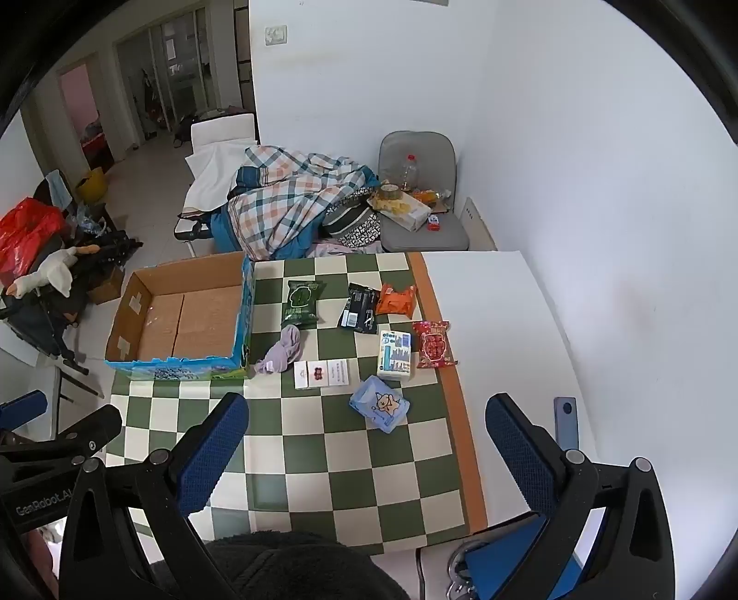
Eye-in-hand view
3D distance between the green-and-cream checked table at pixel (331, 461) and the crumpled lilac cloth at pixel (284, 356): 22.5 cm
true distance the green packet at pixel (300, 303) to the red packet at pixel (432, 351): 30.3 cm
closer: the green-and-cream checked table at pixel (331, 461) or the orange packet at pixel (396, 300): the green-and-cream checked table
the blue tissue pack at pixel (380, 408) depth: 51.6 cm
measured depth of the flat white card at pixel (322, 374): 56.7 cm
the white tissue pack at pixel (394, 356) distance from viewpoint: 55.8 cm
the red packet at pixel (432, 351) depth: 59.2 cm
